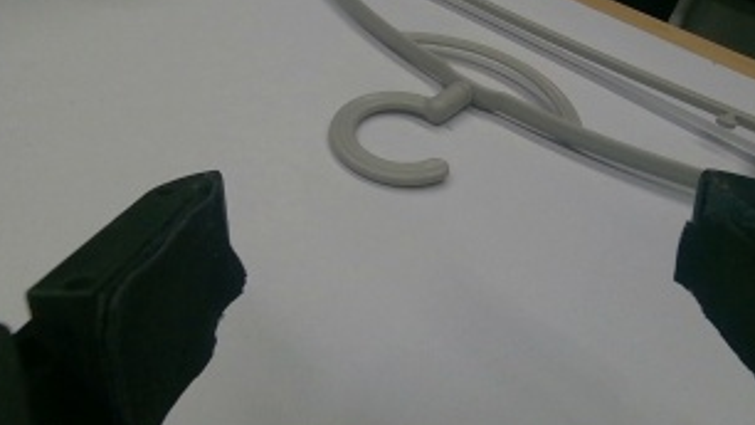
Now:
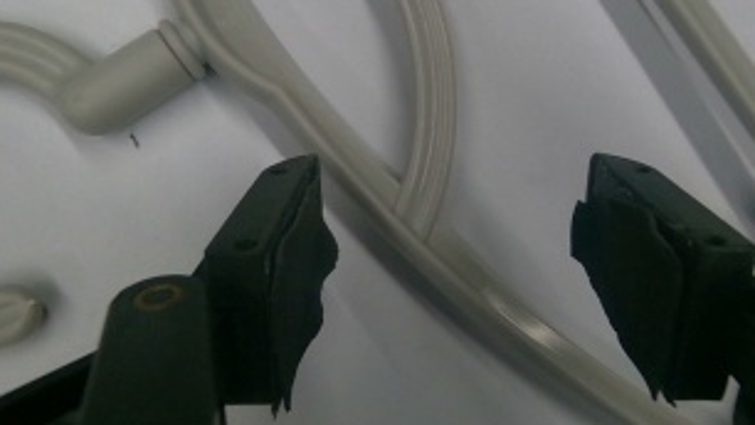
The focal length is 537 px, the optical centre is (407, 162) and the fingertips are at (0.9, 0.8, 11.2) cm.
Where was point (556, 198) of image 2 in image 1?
[622, 131]
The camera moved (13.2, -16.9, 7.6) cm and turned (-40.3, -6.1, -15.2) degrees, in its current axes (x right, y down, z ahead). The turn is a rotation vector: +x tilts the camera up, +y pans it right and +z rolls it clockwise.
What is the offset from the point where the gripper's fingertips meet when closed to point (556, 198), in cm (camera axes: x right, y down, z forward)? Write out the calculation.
Same point in image 1: (622, 131)
Lens distortion: small
With the camera's turn undone = (622, 131) rotated by (40.3, 6.1, 15.2) degrees = (842, -254)
Shift in y = -254 - 198 = -452 px
Pixels from centre = -254 - 162 = -416 px
Depth = (focal length * move down - pixels from centre * move ahead) / shift = (537 * (-16.9) - (-416) * 7.6) / (-452) = (-9075.3 - (-3161.6)) / (-452) = -5913.7 / (-452) = 13.1 cm
Right of the camera = (x - centre x) * depth / focal length = (556 - 407) * 13.1 / 537 = 3.6 cm
Down from the camera = (y - centre y) * depth / focal length = (198 - 162) * 13.1 / 537 = 0.9 cm
Offset = (right, down, depth) - fingertips = (3.6, 0.9, 13.1) - (0.9, 0.8, 11.2) = (2.7, 0.1, 1.9) cm
Between the fingers? no
